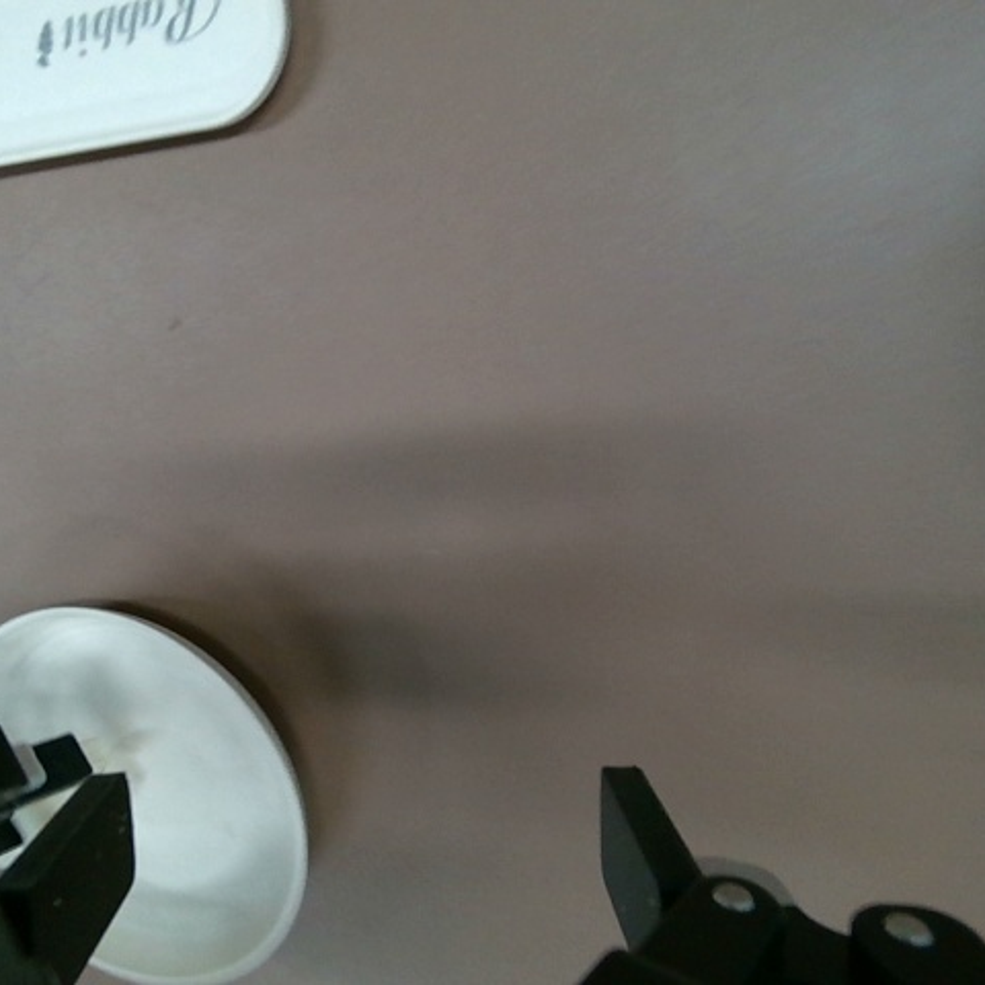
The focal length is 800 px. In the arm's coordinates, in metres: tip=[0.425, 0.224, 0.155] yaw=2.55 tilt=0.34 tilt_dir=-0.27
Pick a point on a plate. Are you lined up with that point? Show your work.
Plate: at (200, 823)
Going straight down, the gripper lands at: (517, 561)
Error right in the image ≈ -0.153 m
Error up in the image ≈ -0.146 m
Image right, in the arm's axes = (cos(yaw), sin(yaw)) = (cos(2.55), sin(2.55)) = (-0.830, 0.558)
Image up, in the arm's axes = (-sin(yaw), cos(yaw)) = (-0.558, -0.830)
Move = error right · image right + error up · image up = -0.153 · (-0.830, 0.558) + (-0.146) · (-0.558, -0.830) = (0.208, 0.036) m
New position = tip + move = (0.425, 0.224) + (0.208, 0.036) = (0.633, 0.260) m
Distance to move = √(0.208² + 0.036²) = 0.211 m
Lined up (within 0.02 m)? 0.211 ≥ 0.02, so no
